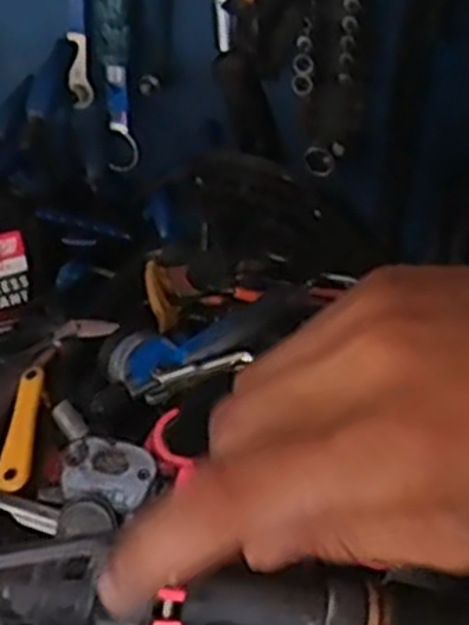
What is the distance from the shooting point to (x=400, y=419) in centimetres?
20.7

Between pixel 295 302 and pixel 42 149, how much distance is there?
338mm

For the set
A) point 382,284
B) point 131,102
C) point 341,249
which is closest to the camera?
point 382,284

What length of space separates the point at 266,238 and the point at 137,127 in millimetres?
315

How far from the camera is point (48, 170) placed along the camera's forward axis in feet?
3.23

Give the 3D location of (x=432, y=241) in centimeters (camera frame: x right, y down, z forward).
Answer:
(22.0, -7.9, 95.1)

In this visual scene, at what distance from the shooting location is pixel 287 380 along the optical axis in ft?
0.78

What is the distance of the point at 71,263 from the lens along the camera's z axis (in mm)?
1045

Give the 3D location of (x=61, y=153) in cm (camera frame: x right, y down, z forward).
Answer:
(-18.7, -17.3, 94.5)

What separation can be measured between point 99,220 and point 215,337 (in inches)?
11.86

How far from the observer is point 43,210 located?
40.22 inches

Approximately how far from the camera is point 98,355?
2.666ft

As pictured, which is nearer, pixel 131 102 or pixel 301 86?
pixel 301 86

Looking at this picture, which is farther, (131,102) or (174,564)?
(131,102)

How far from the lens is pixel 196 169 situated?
2.263ft

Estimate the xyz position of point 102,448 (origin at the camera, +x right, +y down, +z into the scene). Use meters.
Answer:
(-0.050, 0.051, 0.338)

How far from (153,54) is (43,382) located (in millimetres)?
355

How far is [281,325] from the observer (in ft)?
2.72

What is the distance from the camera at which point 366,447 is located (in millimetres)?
206

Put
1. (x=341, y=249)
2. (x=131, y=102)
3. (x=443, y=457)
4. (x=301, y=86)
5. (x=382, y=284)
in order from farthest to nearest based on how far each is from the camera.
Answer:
(x=131, y=102)
(x=301, y=86)
(x=341, y=249)
(x=382, y=284)
(x=443, y=457)

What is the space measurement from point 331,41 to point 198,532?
684 mm

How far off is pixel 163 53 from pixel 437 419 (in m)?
0.76

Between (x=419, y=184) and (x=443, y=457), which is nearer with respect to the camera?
(x=443, y=457)
